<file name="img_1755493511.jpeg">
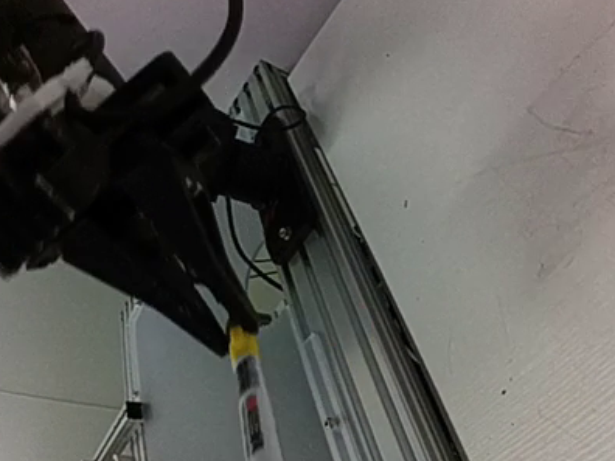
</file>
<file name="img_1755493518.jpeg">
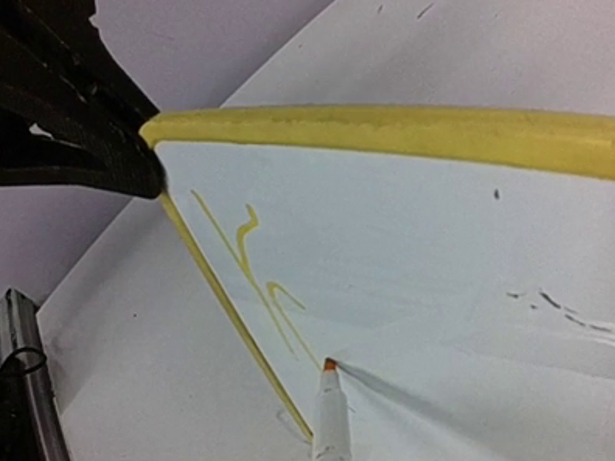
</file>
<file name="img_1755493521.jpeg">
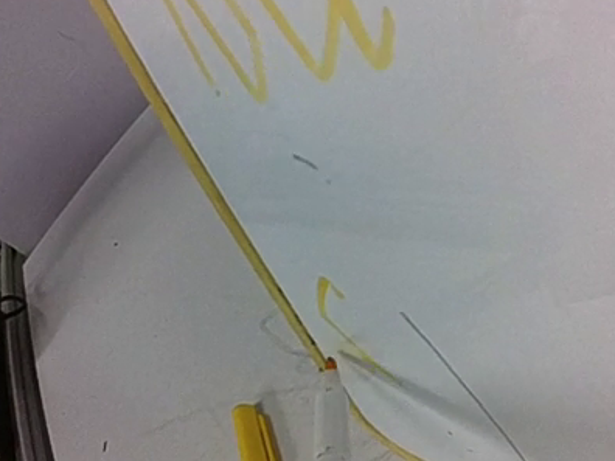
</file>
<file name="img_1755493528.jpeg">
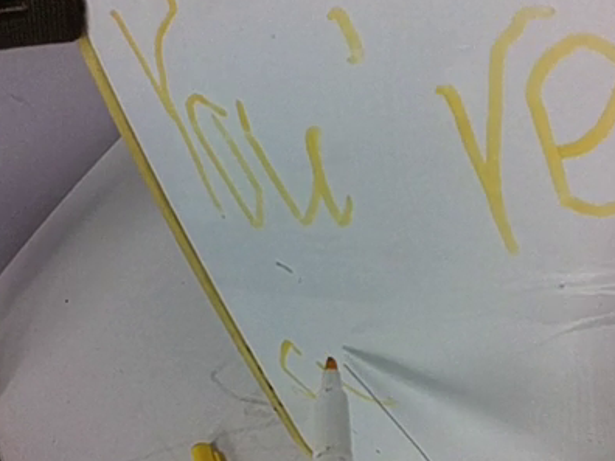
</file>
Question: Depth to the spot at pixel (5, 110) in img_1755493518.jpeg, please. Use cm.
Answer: 14.6

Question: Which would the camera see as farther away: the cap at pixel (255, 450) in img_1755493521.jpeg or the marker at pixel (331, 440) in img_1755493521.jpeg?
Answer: cap

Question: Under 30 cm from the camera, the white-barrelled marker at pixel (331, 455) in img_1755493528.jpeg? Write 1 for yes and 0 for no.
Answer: 1

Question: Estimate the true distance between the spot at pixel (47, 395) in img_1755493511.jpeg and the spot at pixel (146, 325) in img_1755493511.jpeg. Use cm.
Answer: 102.7

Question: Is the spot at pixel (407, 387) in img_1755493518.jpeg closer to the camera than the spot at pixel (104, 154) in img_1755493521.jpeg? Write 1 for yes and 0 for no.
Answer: 1

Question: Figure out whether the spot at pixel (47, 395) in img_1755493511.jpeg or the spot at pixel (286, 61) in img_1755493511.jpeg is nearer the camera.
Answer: spot at pixel (286, 61) in img_1755493511.jpeg

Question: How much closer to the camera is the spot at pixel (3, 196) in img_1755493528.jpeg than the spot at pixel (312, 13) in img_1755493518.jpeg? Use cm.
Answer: 8.8

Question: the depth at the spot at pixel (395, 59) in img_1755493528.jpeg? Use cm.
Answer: 8.1

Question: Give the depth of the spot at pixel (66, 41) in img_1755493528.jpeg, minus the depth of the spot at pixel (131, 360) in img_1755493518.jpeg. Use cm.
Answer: -29.6

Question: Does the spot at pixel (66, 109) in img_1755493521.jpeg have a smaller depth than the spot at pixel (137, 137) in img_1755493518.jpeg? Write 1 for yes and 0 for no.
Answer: 0

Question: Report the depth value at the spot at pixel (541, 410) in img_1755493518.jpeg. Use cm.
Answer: 8.4

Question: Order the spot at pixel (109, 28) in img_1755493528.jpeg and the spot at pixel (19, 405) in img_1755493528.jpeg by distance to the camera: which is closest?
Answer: spot at pixel (109, 28) in img_1755493528.jpeg

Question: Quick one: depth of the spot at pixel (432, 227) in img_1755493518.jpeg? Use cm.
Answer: 7.5

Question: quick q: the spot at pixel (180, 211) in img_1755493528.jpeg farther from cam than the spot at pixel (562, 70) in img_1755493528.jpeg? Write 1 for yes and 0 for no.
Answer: 1

